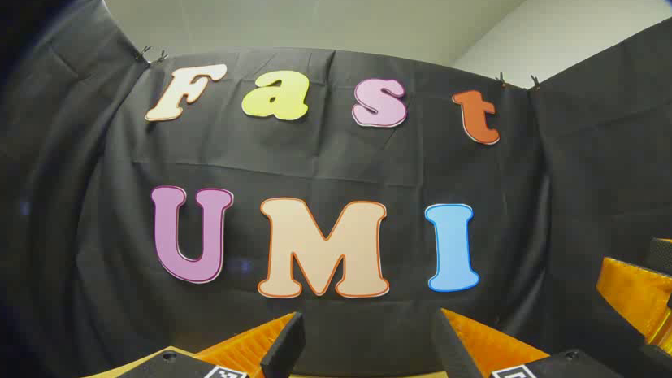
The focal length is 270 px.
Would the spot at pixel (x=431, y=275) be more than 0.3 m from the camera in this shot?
Yes

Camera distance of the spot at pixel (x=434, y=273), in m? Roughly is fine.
About 0.63 m

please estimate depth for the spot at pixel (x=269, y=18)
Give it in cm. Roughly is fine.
About 203 cm

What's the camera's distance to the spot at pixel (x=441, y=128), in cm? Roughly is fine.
About 79 cm

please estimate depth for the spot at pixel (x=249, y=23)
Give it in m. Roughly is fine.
About 2.07 m

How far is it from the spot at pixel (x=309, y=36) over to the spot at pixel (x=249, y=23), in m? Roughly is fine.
About 0.69 m

